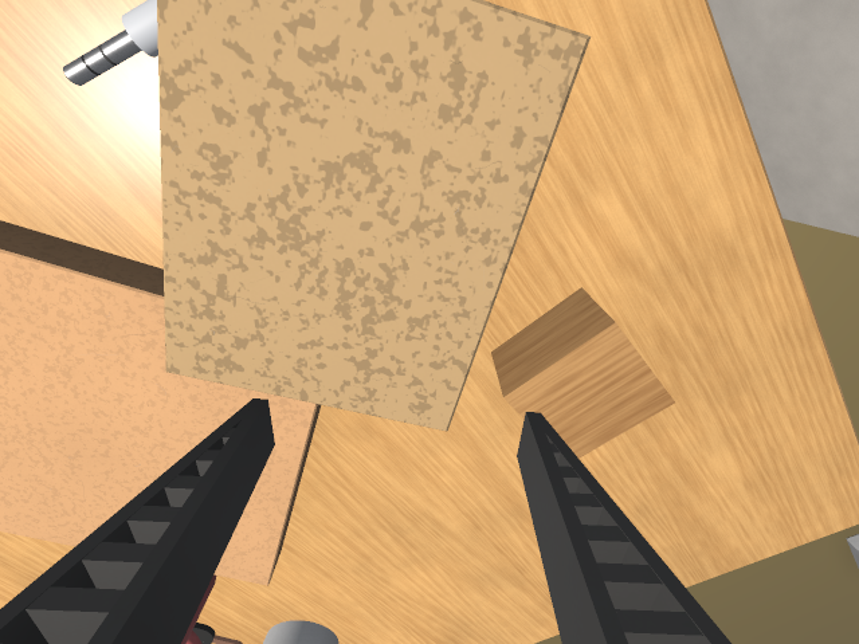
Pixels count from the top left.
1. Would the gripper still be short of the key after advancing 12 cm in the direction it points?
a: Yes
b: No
b
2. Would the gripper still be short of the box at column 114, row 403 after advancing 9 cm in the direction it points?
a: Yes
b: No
b
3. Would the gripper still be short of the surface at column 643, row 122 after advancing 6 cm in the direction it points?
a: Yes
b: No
a
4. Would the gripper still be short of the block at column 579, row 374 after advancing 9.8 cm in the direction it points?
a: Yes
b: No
b
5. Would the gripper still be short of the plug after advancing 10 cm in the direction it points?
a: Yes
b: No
b
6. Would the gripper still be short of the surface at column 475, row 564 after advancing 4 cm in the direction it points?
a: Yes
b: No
a
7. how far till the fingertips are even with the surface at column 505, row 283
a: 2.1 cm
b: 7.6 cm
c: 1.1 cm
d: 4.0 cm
b
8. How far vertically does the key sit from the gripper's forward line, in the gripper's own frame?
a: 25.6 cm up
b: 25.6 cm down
b
